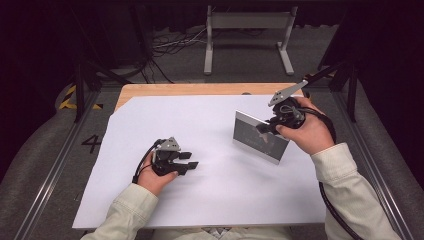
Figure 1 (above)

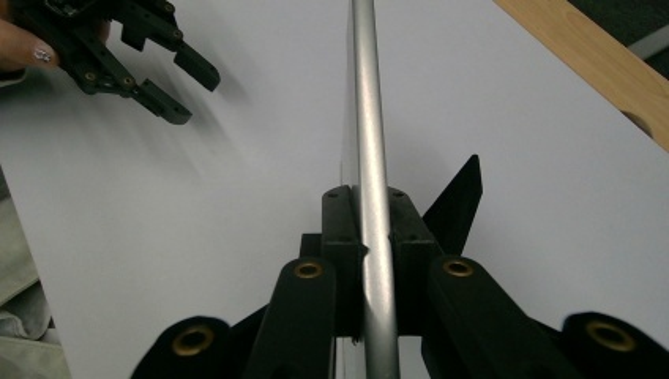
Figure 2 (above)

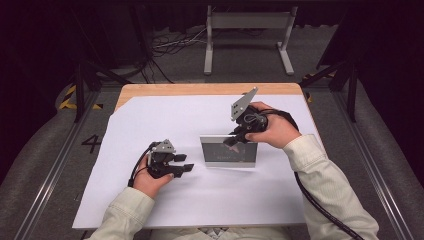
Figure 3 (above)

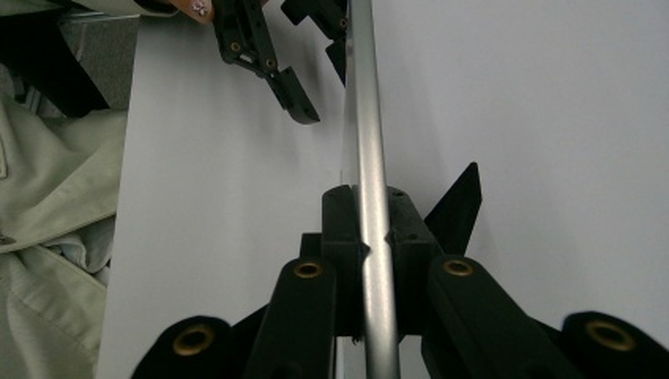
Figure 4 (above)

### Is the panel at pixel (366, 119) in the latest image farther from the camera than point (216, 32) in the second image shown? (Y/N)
N

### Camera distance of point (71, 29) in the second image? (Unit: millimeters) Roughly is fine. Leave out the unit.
233

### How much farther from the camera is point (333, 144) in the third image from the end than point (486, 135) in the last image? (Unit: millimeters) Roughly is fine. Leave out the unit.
48

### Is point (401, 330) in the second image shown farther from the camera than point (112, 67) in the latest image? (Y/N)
N

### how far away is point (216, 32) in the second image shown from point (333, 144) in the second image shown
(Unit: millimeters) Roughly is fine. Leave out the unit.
179

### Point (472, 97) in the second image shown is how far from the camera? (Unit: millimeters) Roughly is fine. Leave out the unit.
327

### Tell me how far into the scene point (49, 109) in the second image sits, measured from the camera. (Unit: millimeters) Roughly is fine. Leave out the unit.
323

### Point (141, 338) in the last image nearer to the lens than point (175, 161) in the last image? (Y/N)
Y

